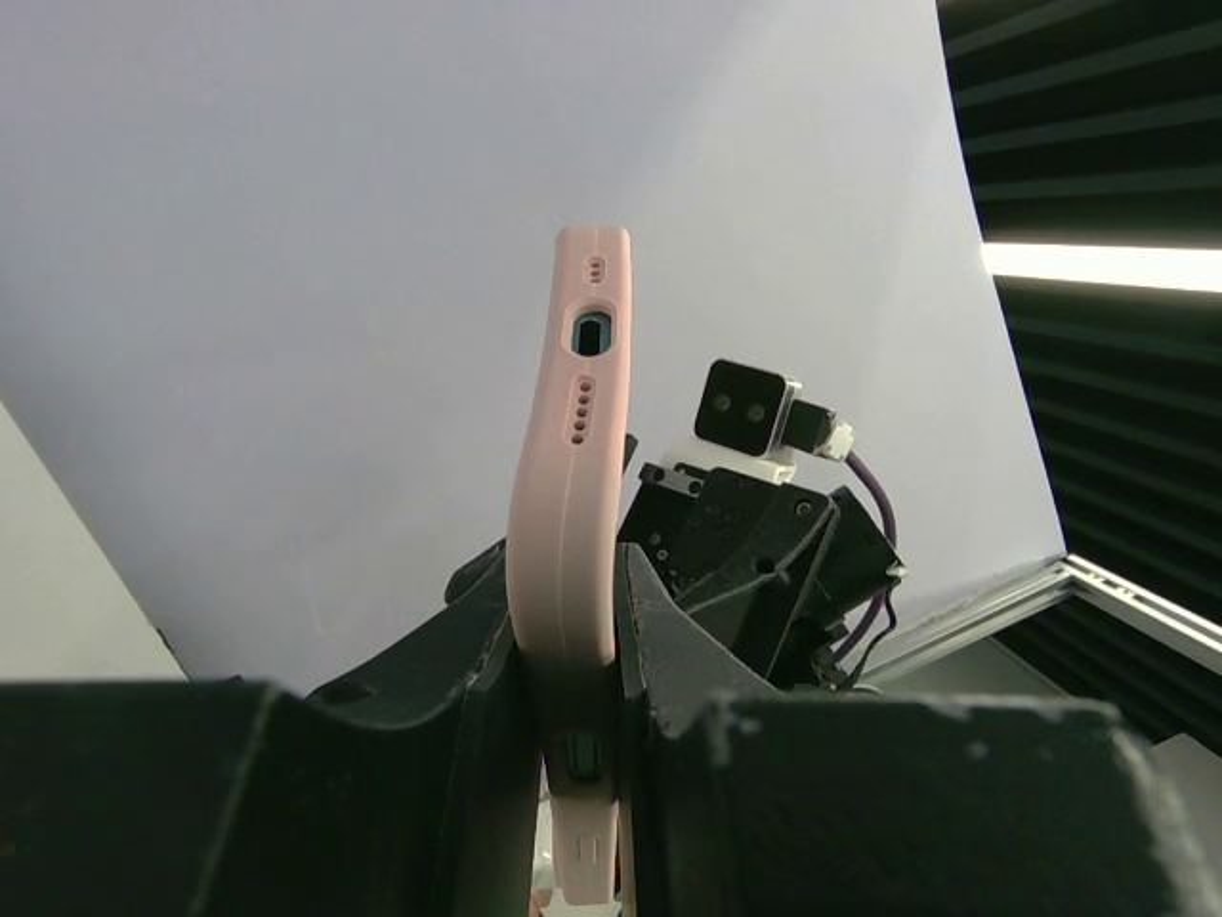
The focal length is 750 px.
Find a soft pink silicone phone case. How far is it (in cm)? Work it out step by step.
Location: (566, 488)
Endpoints: (506, 562), (611, 565)
Size in the image = sqrt((611 - 506)**2 + (565 - 562)**2) = 105 px
Real size ~ 1.1 cm
Distance from the camera = focal length * real size / size in the image = 750 * 1.1 / 105 = 7.9 cm
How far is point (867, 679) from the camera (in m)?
0.87
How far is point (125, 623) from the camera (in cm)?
62.8
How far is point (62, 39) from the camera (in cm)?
58.0
